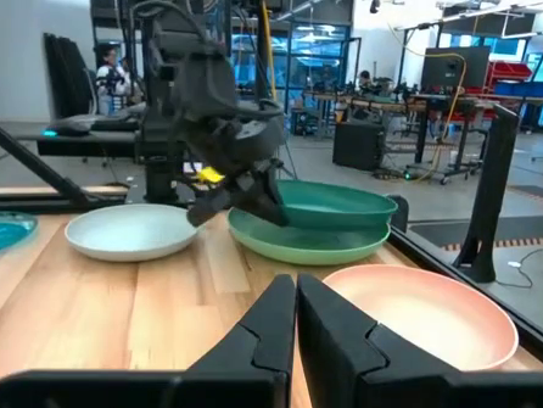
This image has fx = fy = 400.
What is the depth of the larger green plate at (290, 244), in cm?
55.2
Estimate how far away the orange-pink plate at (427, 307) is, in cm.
43.3
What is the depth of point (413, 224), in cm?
296.2
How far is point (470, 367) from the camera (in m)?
0.36
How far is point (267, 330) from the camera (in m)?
0.07
